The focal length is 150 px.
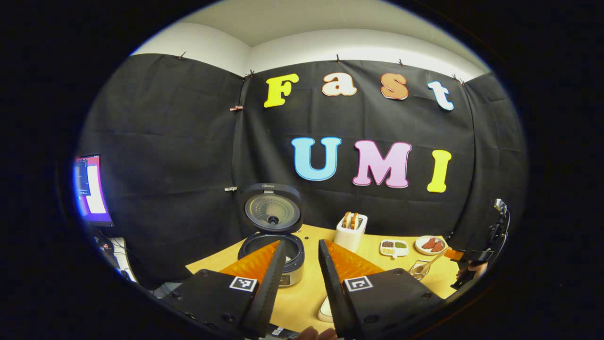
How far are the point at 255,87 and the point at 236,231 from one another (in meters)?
1.446

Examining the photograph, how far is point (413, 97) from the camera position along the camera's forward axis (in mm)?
684

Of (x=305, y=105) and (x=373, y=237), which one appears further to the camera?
(x=305, y=105)

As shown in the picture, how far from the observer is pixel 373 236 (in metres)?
0.788

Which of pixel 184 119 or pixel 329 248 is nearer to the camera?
pixel 329 248

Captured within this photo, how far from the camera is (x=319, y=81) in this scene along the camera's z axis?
0.919 m

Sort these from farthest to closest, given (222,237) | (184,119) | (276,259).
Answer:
(222,237), (184,119), (276,259)

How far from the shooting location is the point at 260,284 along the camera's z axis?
65 millimetres

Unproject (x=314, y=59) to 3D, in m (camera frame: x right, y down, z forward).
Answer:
(0.073, -1.098, 0.935)

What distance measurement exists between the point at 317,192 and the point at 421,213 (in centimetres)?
74.5

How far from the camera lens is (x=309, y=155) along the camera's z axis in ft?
3.314

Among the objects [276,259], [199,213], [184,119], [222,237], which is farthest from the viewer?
[222,237]

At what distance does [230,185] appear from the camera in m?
1.121

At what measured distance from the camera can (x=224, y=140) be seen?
41.62 inches

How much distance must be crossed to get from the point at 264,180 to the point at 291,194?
718 mm

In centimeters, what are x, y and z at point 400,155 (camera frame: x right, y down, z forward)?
(57.0, -12.5, 79.5)

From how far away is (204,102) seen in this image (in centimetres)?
82.0

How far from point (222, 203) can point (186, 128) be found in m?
0.690

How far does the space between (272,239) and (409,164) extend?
34.38 inches

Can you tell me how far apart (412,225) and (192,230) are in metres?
1.503

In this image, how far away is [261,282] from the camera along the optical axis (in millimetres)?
68

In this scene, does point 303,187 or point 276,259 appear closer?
point 276,259

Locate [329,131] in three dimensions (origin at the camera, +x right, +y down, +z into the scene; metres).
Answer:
(0.149, -0.312, 0.943)
